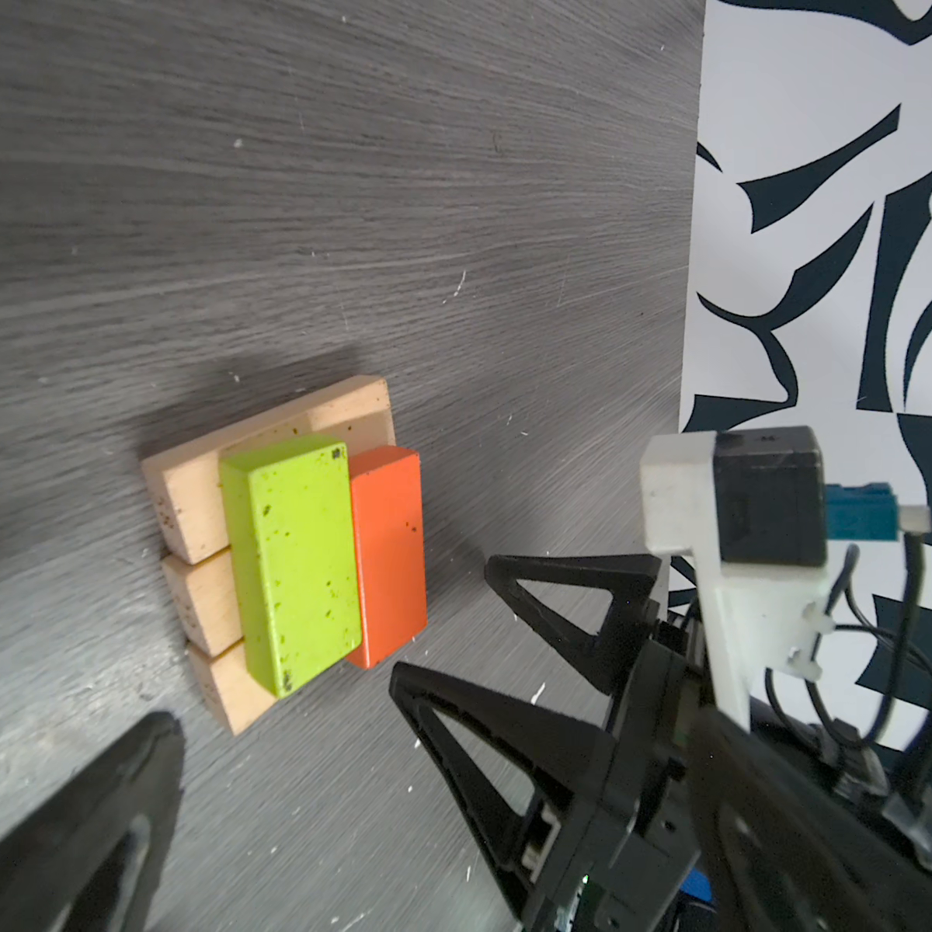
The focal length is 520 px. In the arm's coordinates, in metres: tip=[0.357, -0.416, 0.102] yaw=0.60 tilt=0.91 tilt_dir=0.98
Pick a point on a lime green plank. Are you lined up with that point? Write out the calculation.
Lime green plank: at (297, 565)
Going straight down, the gripper lands at: (230, 627)
Error right in the image ≈ 0.012 m
Error up in the image ≈ 0.015 m
Image right, in the arm's axes = (cos(yaw), sin(yaw)) = (cos(0.60), sin(0.60)) = (0.825, 0.565)
Image up, in the arm's axes = (-sin(yaw), cos(yaw)) = (-0.565, 0.825)
Move = error right × image right + error up × image up = 0.012 × (0.825, 0.565) + 0.015 × (-0.565, 0.825) = (0.001, 0.019) m
New position = tip + move = (0.357, -0.416) + (0.001, 0.019) = (0.358, -0.397) m
Length of the move = √(0.001² + 0.019²) = 0.019 m
Lined up (within 0.02 m)? 0.019 < 0.02, so yes
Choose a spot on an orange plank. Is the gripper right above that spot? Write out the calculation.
Orange plank: at (388, 556)
Going straight down, the gripper lands at: (230, 627)
Error right in the image ≈ 0.046 m
Error up in the image ≈ 0.007 m
Image right, in the arm's axes = (cos(yaw), sin(yaw)) = (cos(0.60), sin(0.60)) = (0.825, 0.565)
Image up, in the arm's axes = (-sin(yaw), cos(yaw)) = (-0.565, 0.825)
Move = error right × image right + error up × image up = 0.046 × (0.825, 0.565) + 0.007 × (-0.565, 0.825) = (0.034, 0.032) m
New position = tip + move = (0.357, -0.416) + (0.034, 0.032) = (0.391, -0.384) m
Length of the move = √(0.034² + 0.032²) = 0.047 m
Lined up (within 0.02 m)? 0.047 ≥ 0.02, so no
